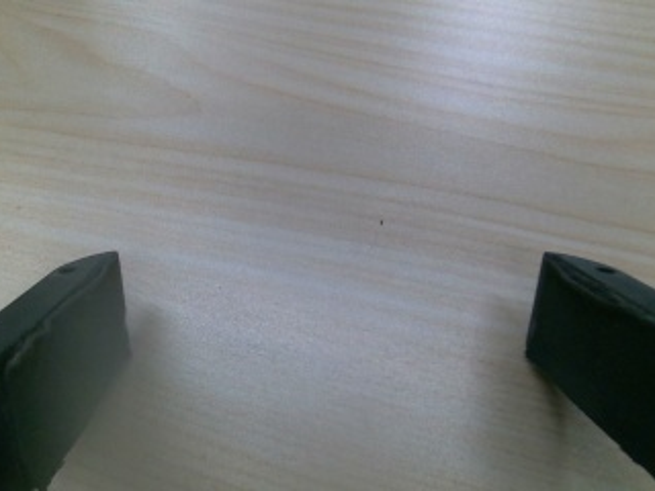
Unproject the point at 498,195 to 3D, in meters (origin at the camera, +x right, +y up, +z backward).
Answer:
(0.051, 0.015, -0.139)

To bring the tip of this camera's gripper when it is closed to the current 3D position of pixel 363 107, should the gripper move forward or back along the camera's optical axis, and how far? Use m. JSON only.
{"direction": "forward", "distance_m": 0.038}

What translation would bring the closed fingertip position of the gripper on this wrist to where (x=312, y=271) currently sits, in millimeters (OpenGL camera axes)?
(-3, -1, -12)

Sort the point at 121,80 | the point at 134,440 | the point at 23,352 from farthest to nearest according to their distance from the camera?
the point at 121,80 > the point at 134,440 > the point at 23,352

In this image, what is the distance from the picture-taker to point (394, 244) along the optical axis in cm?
13.0

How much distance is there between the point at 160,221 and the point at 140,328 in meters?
0.032

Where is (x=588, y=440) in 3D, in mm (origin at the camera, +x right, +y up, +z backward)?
(60, -46, -109)

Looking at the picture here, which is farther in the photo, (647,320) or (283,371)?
(283,371)

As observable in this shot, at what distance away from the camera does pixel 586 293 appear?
0.080m

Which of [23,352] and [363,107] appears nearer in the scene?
[23,352]

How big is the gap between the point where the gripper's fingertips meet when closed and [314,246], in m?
0.016

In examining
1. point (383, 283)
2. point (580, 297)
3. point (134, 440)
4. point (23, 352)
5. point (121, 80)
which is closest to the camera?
point (23, 352)

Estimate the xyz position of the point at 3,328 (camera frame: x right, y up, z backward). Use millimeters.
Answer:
(-46, -12, -59)

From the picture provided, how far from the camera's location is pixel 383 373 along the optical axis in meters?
0.114

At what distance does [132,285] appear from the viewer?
12.1cm

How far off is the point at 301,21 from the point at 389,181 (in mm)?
77

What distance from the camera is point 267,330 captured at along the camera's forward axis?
0.382 feet

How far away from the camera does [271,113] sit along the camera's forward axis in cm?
14.8

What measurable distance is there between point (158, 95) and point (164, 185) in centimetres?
3.8

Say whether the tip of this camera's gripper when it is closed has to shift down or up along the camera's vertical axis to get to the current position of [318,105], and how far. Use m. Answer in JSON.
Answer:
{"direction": "up", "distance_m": 0.054}

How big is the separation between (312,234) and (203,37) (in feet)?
0.300

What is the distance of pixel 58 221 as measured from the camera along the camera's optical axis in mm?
126

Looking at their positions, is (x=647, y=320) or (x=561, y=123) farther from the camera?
(x=561, y=123)

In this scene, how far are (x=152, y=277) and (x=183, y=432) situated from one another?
0.042 meters

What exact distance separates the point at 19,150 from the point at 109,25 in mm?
62

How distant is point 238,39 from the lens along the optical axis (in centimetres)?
16.3

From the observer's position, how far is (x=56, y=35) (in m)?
0.159
